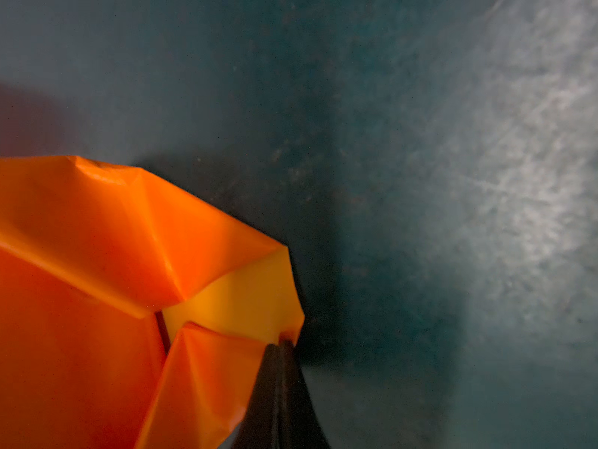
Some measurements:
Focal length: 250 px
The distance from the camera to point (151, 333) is 105 millimetres.
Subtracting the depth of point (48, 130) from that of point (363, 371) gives -26 millimetres.
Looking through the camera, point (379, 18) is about 63 millimetres away.
